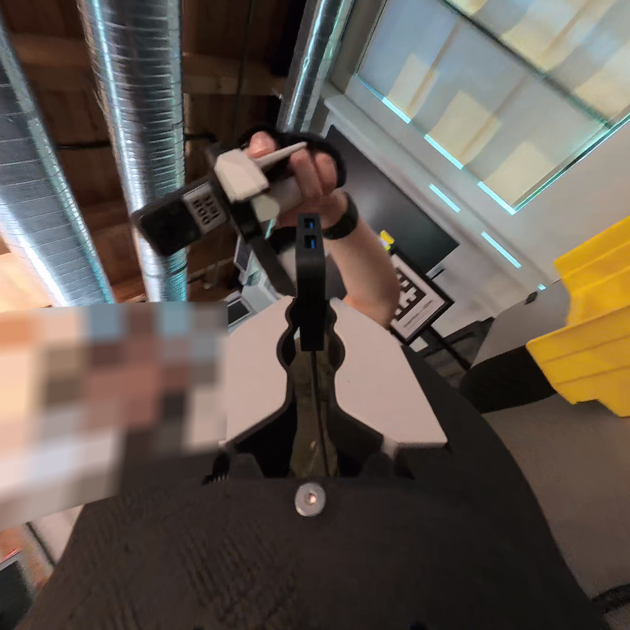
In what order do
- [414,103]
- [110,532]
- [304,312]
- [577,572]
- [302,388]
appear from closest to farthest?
[110,532]
[304,312]
[577,572]
[302,388]
[414,103]

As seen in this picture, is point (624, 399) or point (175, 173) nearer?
point (624, 399)

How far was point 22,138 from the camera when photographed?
139.5cm

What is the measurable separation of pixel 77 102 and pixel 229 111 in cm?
133.0

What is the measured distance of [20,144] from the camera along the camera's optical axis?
4.622 feet

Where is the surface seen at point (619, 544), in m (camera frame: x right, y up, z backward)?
(0.199, -0.151, -0.173)

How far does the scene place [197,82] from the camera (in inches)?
82.90

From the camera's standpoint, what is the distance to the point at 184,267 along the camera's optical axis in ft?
9.973

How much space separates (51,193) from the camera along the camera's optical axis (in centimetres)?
168.2

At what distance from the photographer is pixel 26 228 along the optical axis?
172.9 centimetres

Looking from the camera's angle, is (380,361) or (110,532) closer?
(110,532)

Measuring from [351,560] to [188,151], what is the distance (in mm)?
3398

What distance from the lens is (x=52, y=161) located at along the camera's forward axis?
61.86 inches

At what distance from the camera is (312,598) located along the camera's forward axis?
3.9 centimetres

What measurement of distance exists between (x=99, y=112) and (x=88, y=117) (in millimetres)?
98

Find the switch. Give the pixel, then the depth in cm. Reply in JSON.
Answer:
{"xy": [309, 265], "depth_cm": 11.4}

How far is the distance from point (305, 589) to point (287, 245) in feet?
0.740

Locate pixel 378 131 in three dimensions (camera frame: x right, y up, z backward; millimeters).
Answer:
(636, 1830, -2635)
